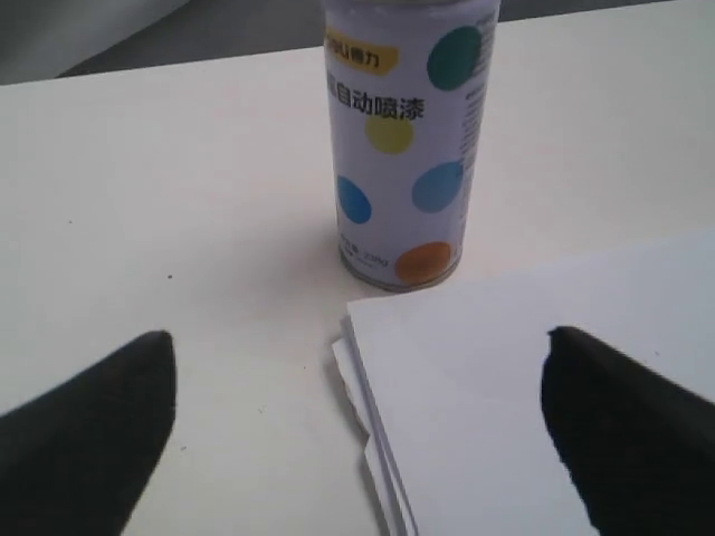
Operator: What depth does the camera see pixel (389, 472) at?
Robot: 19.2 cm
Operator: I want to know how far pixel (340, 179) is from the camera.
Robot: 22.4 cm
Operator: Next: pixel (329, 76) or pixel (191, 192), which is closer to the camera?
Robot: Pixel (329, 76)
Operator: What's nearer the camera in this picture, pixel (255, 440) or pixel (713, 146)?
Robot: Pixel (255, 440)
